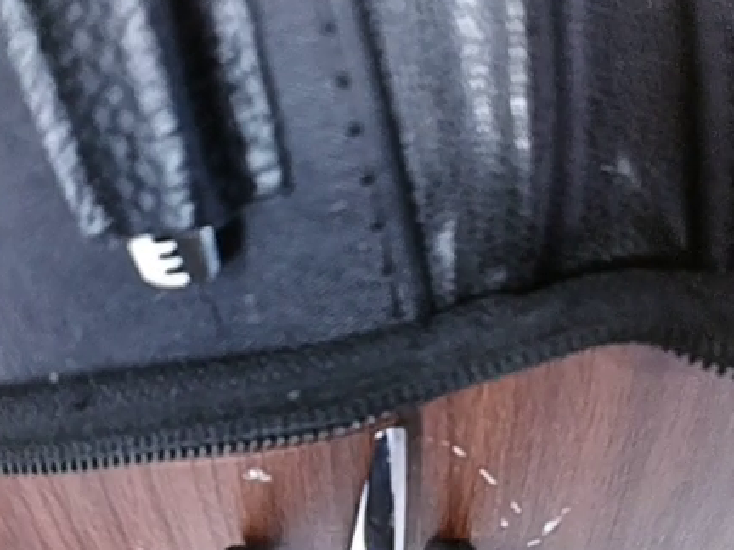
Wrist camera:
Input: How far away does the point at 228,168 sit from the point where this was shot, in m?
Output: That's 0.055 meters.
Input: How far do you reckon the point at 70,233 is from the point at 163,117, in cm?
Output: Around 1.9 centimeters, point to point.
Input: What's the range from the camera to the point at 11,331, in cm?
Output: The depth is 6.4 centimeters.
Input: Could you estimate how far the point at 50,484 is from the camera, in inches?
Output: Roughly 3.5 inches from the viewpoint.
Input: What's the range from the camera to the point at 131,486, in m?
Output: 0.088 meters.
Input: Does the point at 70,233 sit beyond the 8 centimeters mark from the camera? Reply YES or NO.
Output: NO
